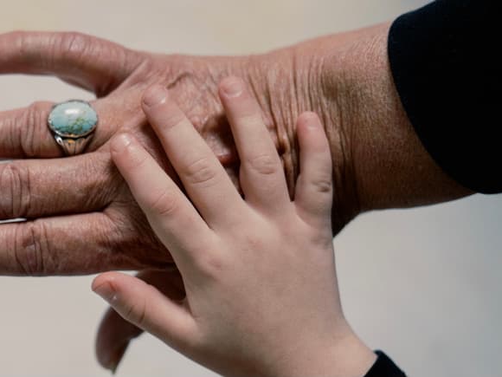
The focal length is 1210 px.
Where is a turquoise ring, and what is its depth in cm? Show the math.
Position in the image: (72, 125)
Endpoints: (72, 155), (73, 100)
Apparent span = √((73 − 72)² + (155 − 100)²) = 55 px
Physical span ≈ 2.2 cm
Depth = focal length × physical span / apparent span = 1210 × 2.2 / 55 = 48.4 cm
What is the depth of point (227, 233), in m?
0.447
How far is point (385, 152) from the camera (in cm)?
47.2
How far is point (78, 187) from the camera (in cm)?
47.8
